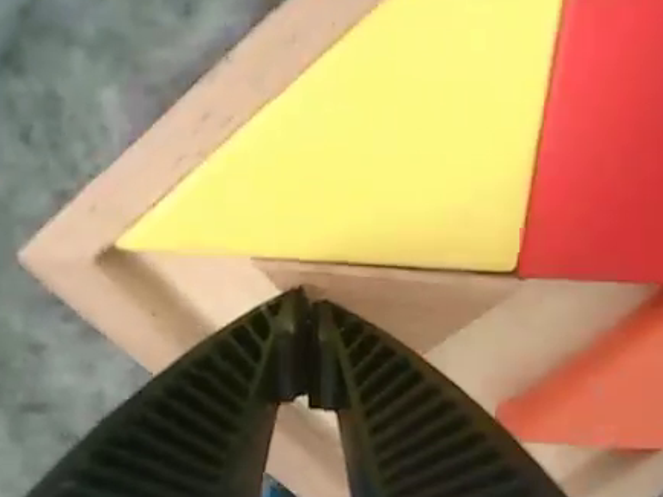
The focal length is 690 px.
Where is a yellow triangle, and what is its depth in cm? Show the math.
Position in the image: (394, 156)
Edges: (346, 33), (520, 228)
Apparent size = √((520 - 346)² + (228 - 33)²) = 261 px
True size ≈ 4.6 cm
Depth = focal length × true size / apparent size = 690 × 4.6 / 261 = 12.2 cm
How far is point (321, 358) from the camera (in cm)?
11.2
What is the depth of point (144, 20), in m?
0.117
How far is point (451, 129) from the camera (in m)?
0.116
